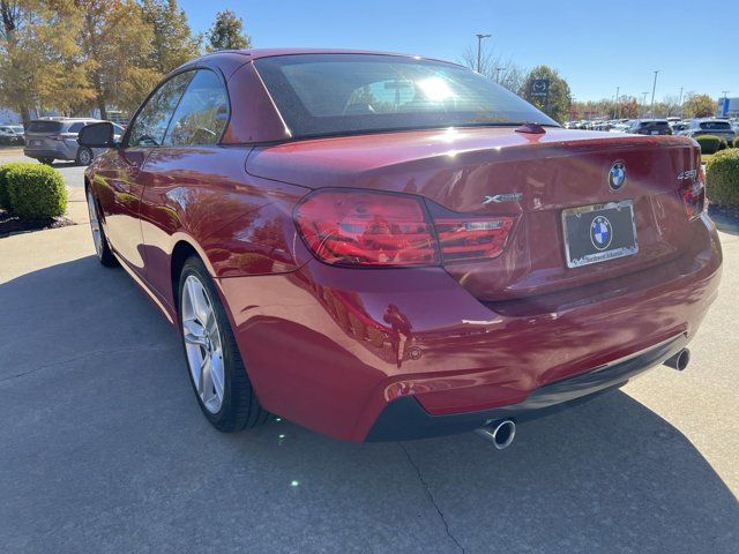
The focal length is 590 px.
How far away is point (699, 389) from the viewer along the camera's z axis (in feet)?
9.75

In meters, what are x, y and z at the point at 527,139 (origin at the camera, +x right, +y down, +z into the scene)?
(0.54, -0.47, 2.01)

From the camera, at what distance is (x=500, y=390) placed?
5.82 feet

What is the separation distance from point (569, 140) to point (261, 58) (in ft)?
4.88

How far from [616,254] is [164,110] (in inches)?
107

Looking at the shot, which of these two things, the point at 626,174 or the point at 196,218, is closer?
the point at 626,174

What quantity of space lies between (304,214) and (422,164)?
387 millimetres

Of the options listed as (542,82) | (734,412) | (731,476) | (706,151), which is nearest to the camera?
(731,476)

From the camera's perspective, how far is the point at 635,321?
198 centimetres

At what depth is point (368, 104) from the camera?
101 inches

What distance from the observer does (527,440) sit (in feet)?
8.35

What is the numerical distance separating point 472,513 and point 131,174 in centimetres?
267

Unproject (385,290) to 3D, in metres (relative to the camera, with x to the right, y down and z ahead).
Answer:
(0.04, 0.04, 1.66)

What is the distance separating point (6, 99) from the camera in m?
31.8

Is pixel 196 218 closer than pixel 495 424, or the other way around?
pixel 495 424

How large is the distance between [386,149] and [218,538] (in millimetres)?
1423

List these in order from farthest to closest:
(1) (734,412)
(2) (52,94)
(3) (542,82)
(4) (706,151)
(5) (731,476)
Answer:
(2) (52,94) → (4) (706,151) → (3) (542,82) → (1) (734,412) → (5) (731,476)

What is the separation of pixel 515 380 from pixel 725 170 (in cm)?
788

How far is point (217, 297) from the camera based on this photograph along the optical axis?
236 cm

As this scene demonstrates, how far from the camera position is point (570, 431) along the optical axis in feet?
8.55

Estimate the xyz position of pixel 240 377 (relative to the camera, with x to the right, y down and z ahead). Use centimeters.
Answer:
(-50, 40, 231)

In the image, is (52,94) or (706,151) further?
(52,94)

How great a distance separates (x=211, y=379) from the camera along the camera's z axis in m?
2.67
